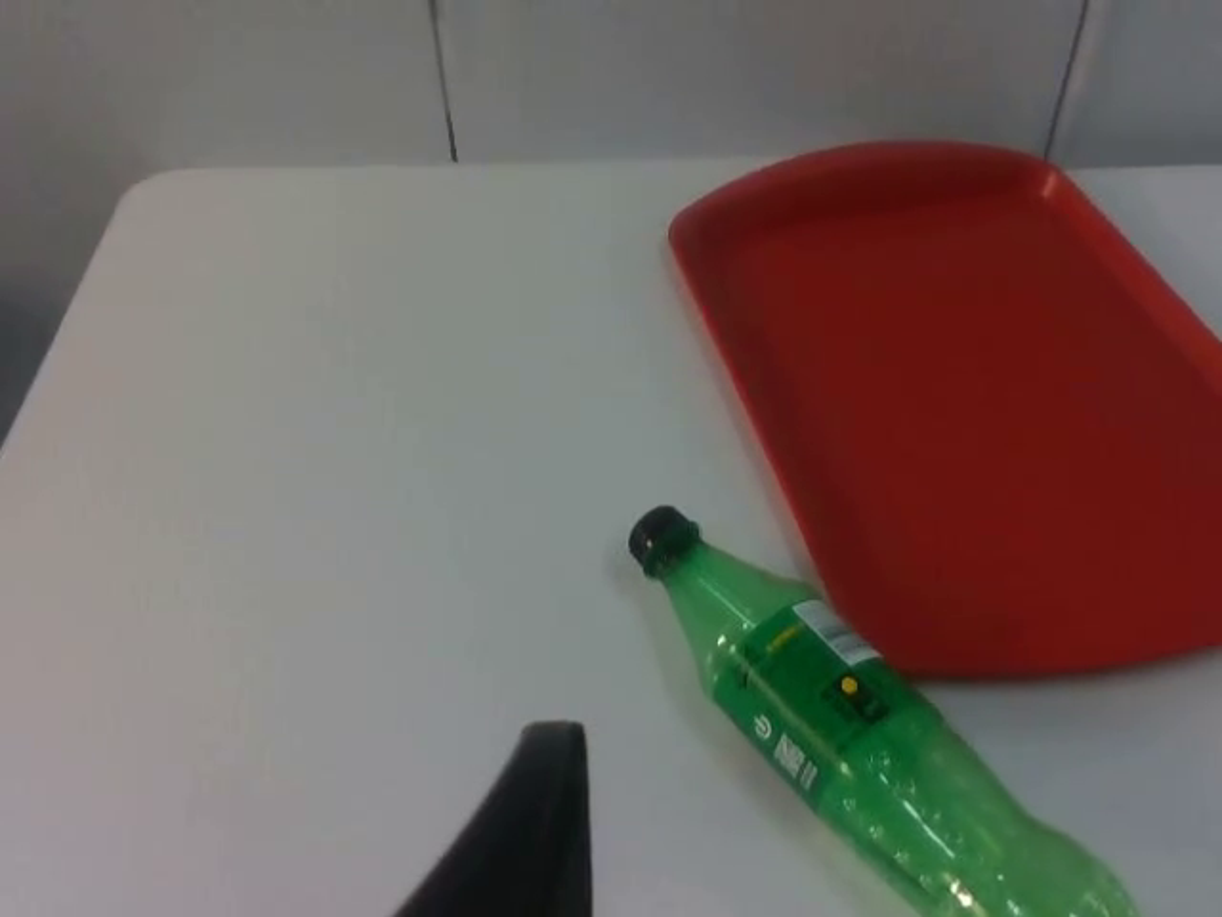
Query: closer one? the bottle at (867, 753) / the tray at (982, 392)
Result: The bottle
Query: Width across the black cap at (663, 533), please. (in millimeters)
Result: 27 mm
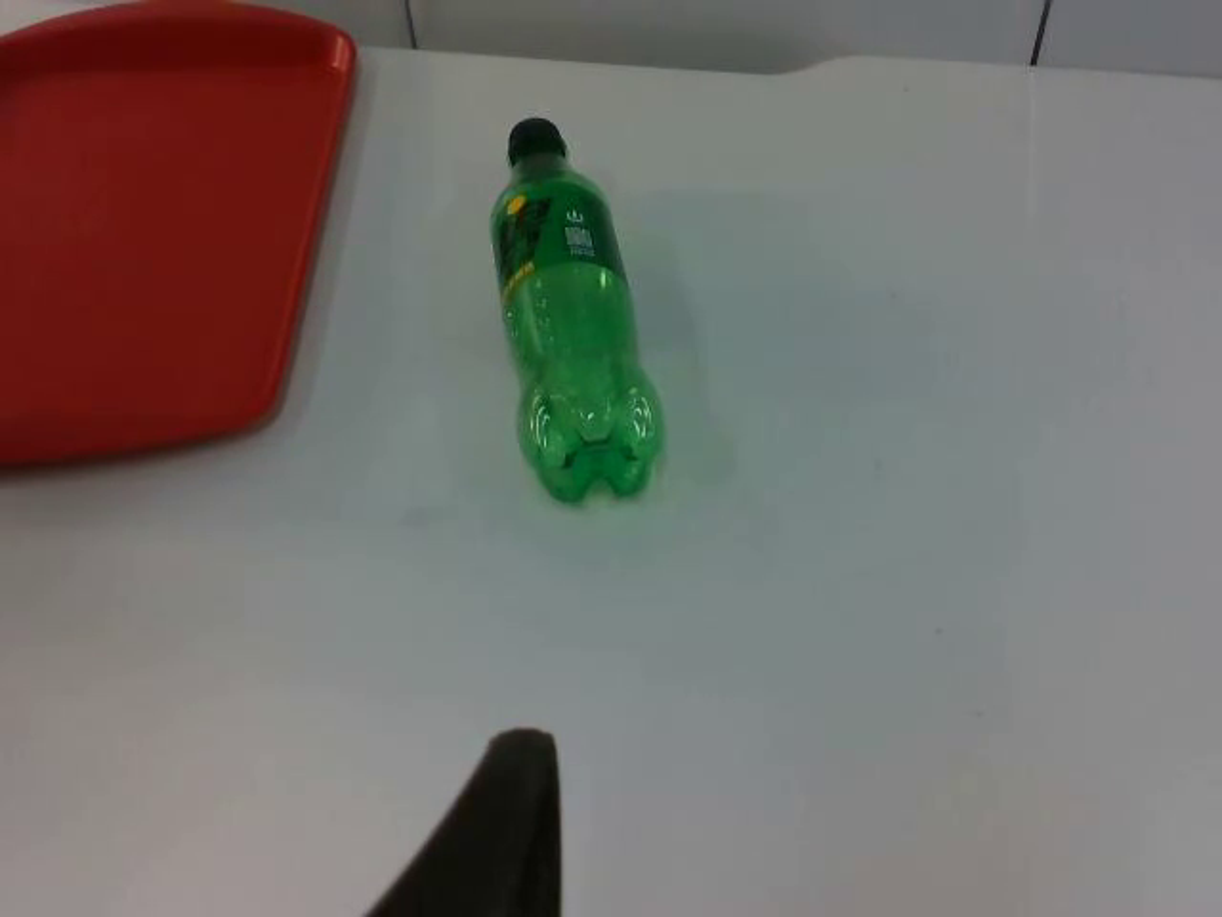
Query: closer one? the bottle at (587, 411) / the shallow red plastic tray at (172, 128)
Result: The bottle
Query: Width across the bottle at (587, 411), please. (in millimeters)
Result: 58 mm
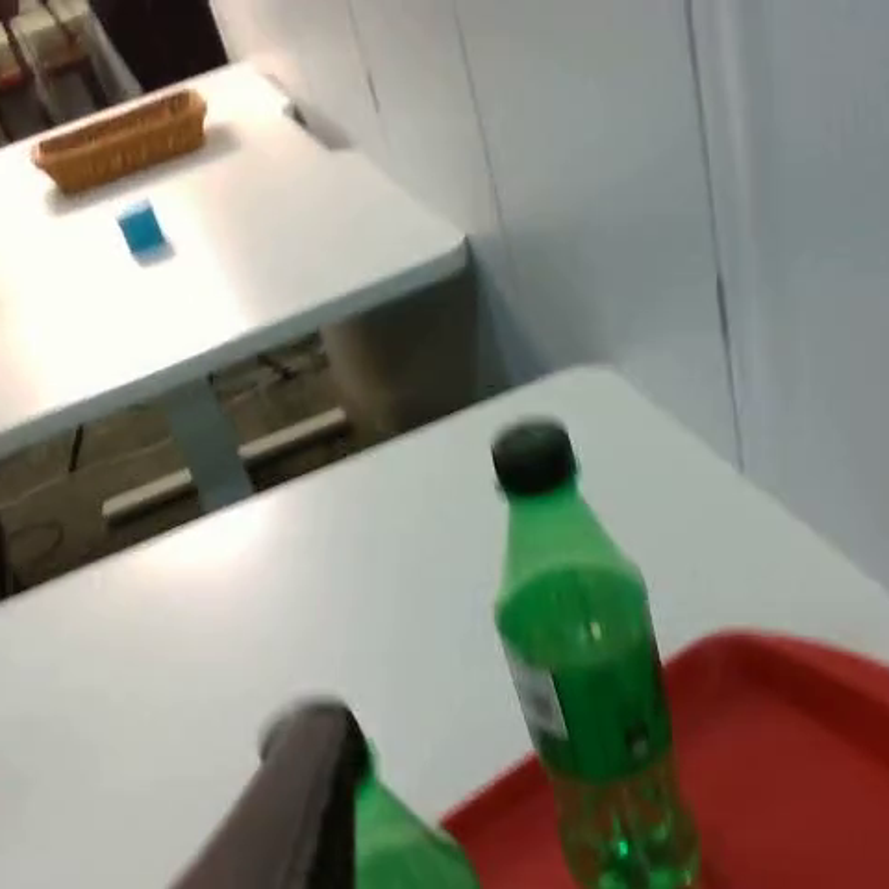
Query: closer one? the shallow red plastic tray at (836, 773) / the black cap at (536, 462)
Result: The black cap
